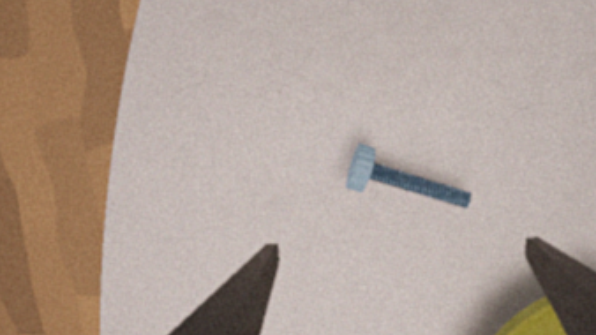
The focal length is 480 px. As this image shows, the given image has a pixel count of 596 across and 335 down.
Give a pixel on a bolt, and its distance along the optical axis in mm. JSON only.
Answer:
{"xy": [399, 180], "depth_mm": 236}

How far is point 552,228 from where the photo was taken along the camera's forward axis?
0.832 feet

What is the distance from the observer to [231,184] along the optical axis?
26.0 centimetres

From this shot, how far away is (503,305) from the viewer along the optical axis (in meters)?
0.268

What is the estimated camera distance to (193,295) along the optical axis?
280mm

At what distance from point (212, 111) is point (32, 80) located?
116mm

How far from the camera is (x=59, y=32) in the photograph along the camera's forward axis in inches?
9.71

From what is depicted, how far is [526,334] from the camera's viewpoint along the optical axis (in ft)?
0.880

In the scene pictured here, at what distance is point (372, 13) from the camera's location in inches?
9.14

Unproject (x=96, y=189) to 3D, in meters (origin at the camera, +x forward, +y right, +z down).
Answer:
(0.268, -0.120, 0.013)

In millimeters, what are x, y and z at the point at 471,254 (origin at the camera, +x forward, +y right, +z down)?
(261, 100, 51)

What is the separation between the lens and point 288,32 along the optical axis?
238 mm
